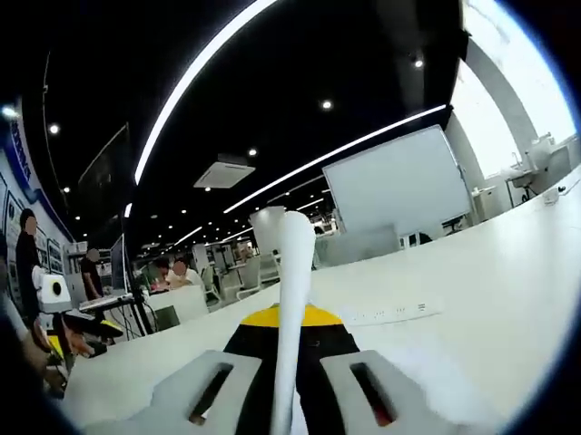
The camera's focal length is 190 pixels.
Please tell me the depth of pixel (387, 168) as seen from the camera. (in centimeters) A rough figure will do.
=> 106 cm
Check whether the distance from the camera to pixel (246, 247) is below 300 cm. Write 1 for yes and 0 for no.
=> 0
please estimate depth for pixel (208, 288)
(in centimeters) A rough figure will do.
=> 246 cm
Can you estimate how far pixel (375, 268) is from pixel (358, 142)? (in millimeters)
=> 3782 mm
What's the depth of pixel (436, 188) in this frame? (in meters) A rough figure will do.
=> 0.92 m
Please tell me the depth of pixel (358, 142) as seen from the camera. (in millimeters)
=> 3745 mm
